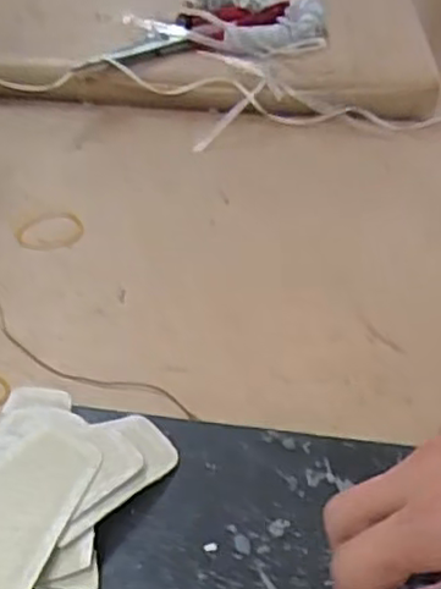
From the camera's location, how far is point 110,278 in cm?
48.0

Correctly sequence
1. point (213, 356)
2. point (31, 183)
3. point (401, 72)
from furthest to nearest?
point (401, 72) > point (31, 183) > point (213, 356)

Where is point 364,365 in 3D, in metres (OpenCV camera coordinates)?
(0.076, 0.039, 0.441)

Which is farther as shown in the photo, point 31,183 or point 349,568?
point 31,183

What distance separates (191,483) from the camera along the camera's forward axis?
33.2cm

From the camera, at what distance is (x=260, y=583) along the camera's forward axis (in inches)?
11.73

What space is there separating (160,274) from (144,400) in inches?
4.04

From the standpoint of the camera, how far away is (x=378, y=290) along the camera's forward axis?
0.487 metres

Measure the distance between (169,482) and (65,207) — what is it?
0.855ft

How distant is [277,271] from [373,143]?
187 mm

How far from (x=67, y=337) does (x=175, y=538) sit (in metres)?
0.159

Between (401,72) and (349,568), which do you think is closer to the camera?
(349,568)

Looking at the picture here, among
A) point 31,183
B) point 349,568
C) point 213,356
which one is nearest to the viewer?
point 349,568

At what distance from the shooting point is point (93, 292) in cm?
46.7

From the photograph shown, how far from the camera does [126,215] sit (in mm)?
536

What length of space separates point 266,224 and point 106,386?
17.5 centimetres

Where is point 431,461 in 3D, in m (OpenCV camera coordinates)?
(0.066, 0.053, 0.258)

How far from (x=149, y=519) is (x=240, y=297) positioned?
0.185m

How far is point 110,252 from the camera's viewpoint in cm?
50.1

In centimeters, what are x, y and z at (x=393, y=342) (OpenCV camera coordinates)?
(9.3, 2.8, 45.3)

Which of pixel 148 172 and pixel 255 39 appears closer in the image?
pixel 148 172

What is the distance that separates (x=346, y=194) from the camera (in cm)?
56.9

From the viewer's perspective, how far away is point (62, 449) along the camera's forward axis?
316 mm
